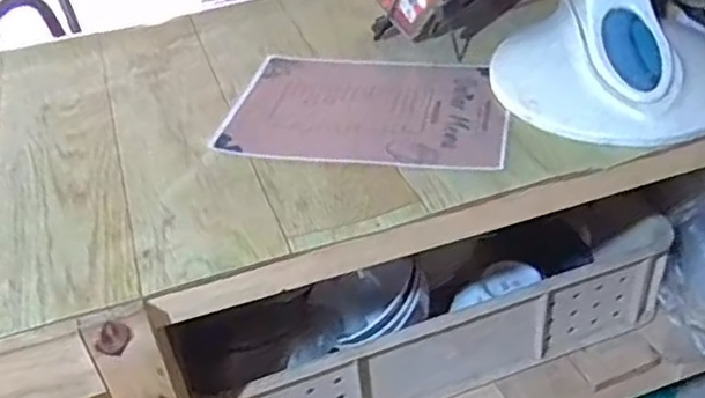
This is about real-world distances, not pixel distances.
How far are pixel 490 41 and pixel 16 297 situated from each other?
0.639m

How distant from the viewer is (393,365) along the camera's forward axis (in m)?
0.846

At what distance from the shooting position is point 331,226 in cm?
63.2

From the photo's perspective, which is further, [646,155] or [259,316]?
[259,316]

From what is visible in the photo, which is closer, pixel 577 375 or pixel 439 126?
pixel 439 126

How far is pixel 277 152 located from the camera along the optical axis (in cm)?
73.3

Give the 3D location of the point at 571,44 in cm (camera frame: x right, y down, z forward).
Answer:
(23.2, -16.3, 77.0)

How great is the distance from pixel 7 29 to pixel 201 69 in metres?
0.397

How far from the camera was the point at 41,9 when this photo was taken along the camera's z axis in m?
1.146

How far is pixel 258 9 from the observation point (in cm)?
102.0

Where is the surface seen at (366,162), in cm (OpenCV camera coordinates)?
(1.4, -3.6, 71.0)

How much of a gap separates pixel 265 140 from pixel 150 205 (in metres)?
0.139

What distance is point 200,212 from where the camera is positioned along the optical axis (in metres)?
0.660

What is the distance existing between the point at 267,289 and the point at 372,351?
0.213 meters

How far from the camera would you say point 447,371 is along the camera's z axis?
86.1cm

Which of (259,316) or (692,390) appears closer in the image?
(259,316)

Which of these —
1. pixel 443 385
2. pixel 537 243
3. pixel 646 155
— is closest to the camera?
pixel 646 155

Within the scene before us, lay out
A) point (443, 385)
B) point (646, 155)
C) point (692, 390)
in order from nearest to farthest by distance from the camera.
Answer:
1. point (646, 155)
2. point (443, 385)
3. point (692, 390)

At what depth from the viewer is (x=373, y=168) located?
701mm

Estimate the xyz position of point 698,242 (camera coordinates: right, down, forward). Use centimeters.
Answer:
(45.3, 5.7, 94.2)

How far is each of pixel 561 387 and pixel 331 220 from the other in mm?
420

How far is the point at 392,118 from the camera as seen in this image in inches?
30.11

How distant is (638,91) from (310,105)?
33.8 centimetres
